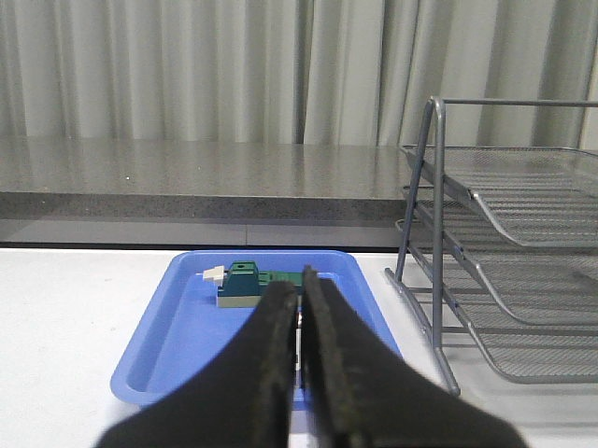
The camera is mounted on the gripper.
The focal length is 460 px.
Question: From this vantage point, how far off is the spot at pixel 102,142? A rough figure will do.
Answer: approximately 1217 millimeters

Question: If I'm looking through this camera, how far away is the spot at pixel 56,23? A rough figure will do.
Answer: approximately 1213 millimeters

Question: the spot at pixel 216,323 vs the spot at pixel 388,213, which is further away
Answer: the spot at pixel 388,213

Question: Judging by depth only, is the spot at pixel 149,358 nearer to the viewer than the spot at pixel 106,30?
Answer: yes

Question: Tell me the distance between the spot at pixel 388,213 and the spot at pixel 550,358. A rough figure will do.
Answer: approximately 336 millimeters

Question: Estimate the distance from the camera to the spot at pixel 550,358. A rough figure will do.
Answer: approximately 469 millimeters

